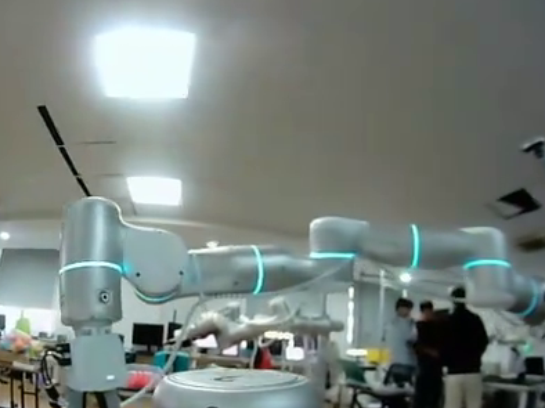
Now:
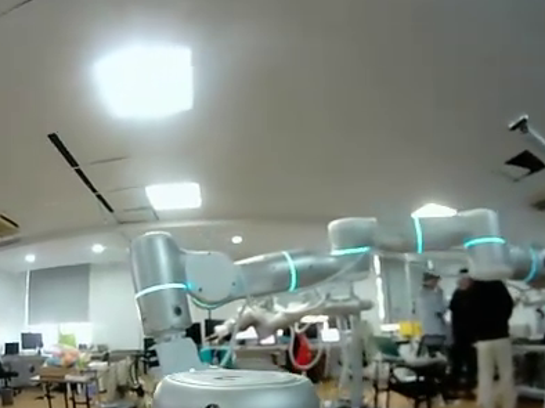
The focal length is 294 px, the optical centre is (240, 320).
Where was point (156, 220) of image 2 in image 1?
[134, 214]
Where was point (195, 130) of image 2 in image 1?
[185, 123]
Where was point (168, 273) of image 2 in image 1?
[101, 248]
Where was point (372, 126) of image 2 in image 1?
[368, 144]
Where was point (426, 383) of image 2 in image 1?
out of view
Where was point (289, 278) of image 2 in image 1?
[255, 278]
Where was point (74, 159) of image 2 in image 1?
[59, 137]
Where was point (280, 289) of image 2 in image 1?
[242, 290]
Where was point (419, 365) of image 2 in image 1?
[386, 394]
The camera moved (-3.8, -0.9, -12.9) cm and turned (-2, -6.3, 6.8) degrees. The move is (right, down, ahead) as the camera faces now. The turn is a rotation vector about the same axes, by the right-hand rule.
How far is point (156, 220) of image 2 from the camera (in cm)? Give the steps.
Same point in image 1: (134, 214)
Lens distortion: too large to triangulate
Estimated depth ≈ 383.4 cm
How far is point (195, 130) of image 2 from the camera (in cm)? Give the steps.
Same point in image 1: (185, 123)
Lens distortion: too large to triangulate
Estimated depth ≈ 201.5 cm
